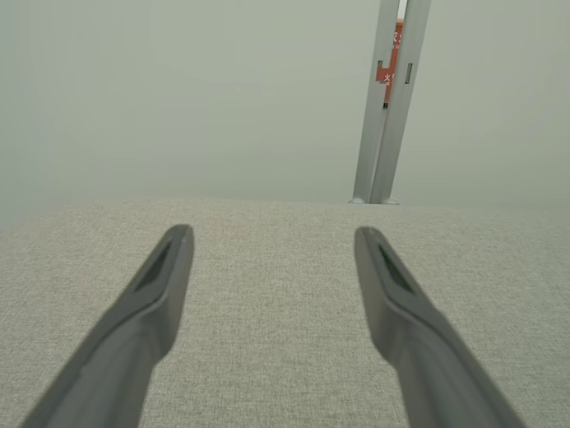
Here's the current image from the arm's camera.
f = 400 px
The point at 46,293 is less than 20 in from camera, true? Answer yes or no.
Yes.
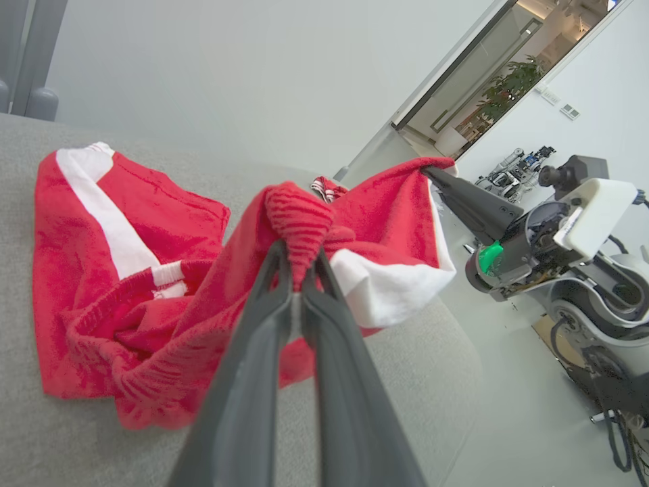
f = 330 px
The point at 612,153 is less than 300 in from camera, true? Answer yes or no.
Yes.
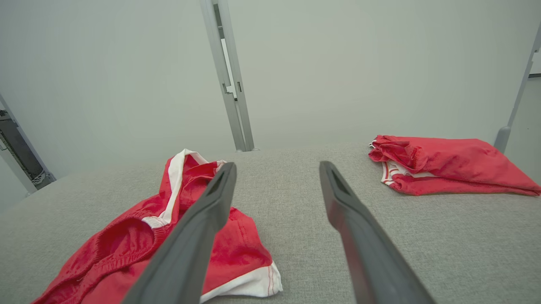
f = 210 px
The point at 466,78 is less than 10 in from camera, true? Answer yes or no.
No.
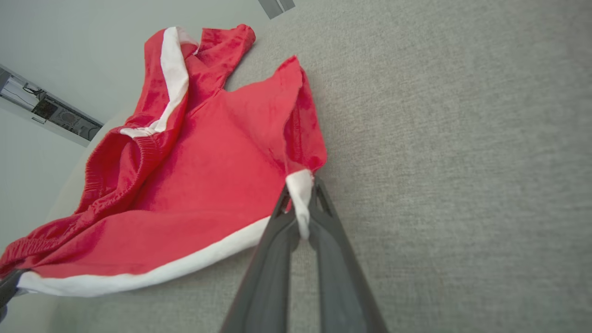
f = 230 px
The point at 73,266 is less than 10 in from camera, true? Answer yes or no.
Yes.
